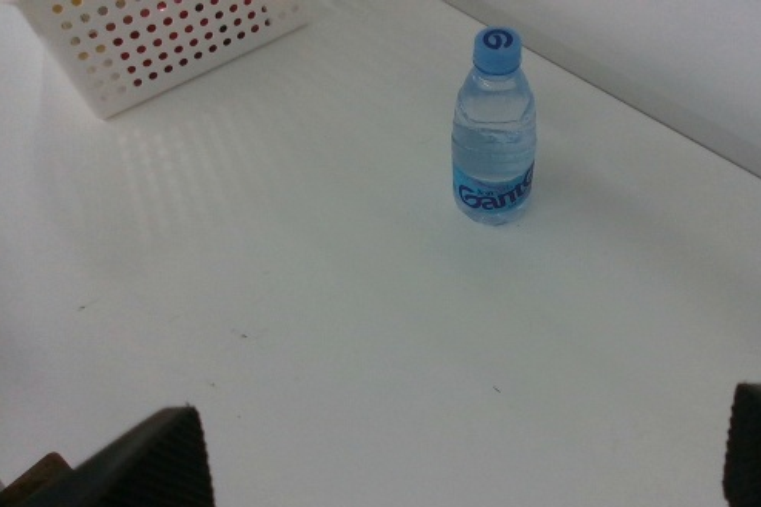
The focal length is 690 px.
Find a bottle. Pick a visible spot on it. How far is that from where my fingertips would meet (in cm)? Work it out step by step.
Where the fingertips would meet: at (474, 468), depth ≈ 11.9 cm
Bottle: at (495, 137), depth ≈ 50.5 cm
Ahead = object depth − fingertip depth = 50.5 − 11.9 = 38.6 cm
Right of the fingertips ≈ 3.9 cm
Down from the fingertips ≈ -13.6 cm
Total distance = √(ahead² + right² + down²) = √(38.6² + 3.9² + (-13.6)²) = 41.1 cm
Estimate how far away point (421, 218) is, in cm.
57.8
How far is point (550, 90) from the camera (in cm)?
66.0
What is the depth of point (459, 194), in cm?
56.7
